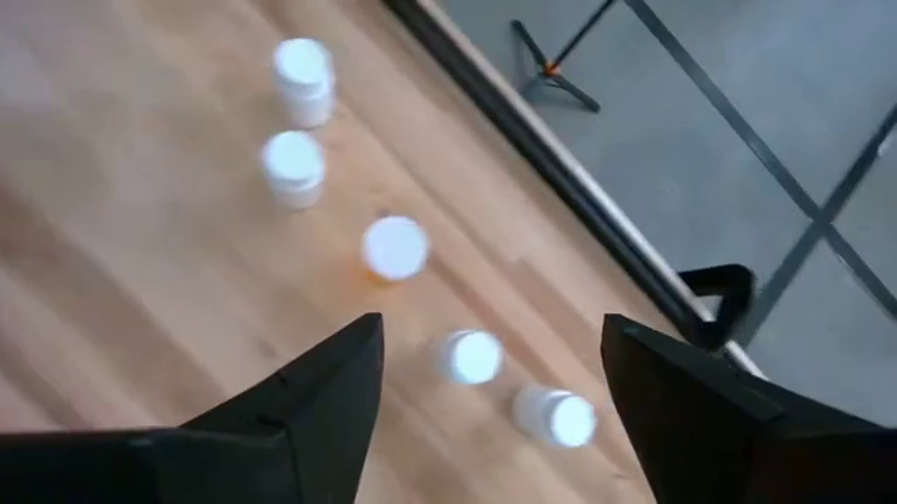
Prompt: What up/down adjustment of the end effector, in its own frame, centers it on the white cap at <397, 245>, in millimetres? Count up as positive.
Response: -53

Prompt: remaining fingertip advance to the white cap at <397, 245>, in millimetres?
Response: 208

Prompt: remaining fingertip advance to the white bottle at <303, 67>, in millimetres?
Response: 252

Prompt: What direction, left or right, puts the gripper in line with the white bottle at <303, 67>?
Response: left

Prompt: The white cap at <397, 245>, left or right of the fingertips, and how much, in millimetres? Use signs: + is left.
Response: +53

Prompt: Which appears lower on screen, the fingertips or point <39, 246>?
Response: the fingertips

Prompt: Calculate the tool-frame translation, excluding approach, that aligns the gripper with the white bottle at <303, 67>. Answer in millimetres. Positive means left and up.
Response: (+120, +66)

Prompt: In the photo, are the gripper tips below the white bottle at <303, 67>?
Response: yes

